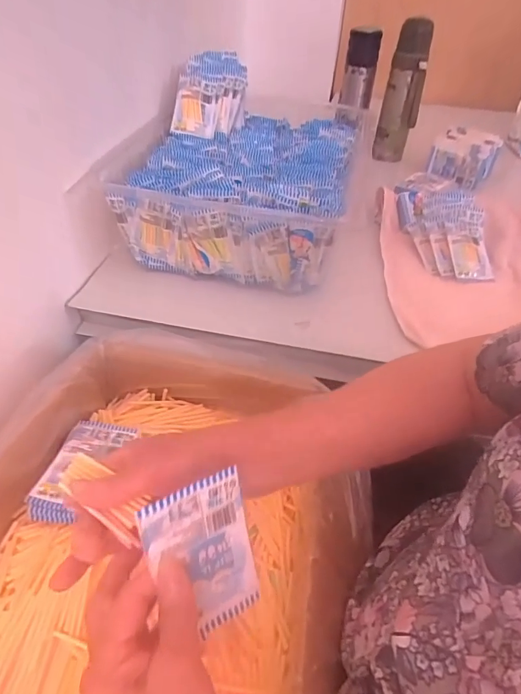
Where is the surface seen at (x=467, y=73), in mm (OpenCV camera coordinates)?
(582, -771, 1188)

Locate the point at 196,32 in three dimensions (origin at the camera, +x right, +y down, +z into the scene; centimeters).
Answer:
(-10.4, -51.2, 68.7)

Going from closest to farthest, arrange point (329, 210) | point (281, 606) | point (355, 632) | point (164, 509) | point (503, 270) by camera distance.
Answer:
point (164, 509)
point (355, 632)
point (281, 606)
point (329, 210)
point (503, 270)

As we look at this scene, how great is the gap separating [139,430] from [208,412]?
0.077m

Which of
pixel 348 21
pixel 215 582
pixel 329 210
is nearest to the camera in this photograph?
pixel 215 582

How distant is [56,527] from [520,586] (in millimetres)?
353

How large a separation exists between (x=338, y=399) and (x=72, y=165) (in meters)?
0.970

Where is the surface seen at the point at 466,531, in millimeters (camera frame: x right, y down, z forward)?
(122, 110, 250)

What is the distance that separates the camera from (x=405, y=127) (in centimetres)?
89.2

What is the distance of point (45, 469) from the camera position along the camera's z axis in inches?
16.20

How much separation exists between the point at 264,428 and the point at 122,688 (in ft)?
0.555

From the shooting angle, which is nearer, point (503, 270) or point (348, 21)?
point (503, 270)

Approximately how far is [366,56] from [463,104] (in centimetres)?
49.7

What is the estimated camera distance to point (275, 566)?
0.379m

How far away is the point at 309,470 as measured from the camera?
325mm

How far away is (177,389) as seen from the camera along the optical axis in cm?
46.9

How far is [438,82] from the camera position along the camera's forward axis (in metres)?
1.190

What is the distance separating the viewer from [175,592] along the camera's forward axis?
24.3 cm

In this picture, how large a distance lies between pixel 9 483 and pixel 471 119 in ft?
4.872

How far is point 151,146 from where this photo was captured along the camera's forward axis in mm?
664

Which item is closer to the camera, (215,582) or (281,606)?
(215,582)

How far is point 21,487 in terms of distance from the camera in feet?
1.267

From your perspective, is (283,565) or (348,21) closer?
(283,565)
